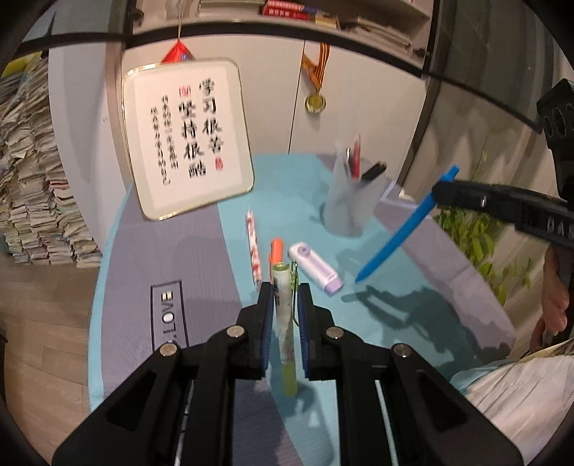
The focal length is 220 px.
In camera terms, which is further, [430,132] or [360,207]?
[430,132]

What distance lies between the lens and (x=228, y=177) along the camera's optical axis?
336 millimetres

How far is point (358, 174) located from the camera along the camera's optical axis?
0.979 feet

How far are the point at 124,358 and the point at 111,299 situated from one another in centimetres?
7.6

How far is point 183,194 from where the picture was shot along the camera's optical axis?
0.301 m

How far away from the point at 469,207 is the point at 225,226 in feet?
0.930

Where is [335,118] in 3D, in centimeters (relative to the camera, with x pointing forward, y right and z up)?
(64.9, 16.0, 38.3)

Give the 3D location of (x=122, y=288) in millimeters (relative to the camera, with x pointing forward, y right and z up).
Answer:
(199, -194, -65)

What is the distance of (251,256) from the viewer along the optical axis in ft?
0.864

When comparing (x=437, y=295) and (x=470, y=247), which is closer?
(x=437, y=295)

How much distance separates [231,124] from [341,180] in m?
0.197

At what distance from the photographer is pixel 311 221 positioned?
13.19 inches

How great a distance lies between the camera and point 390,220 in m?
0.364

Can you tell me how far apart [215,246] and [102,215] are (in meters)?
0.621

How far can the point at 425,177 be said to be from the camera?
2.783 feet

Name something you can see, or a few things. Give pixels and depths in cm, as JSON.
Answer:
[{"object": "medal", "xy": [315, 102], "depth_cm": 57.8}, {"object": "orange marker", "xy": [276, 251], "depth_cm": 26.6}, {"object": "pink patterned pencil", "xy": [253, 247], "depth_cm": 27.0}, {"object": "framed calligraphy sign", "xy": [188, 139], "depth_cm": 28.2}, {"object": "yellow-green patterned pen", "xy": [285, 322], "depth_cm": 11.9}, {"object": "frosted pen cup", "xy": [349, 201], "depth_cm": 27.9}]

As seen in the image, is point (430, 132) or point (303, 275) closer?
point (303, 275)

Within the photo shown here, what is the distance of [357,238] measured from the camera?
31.9cm
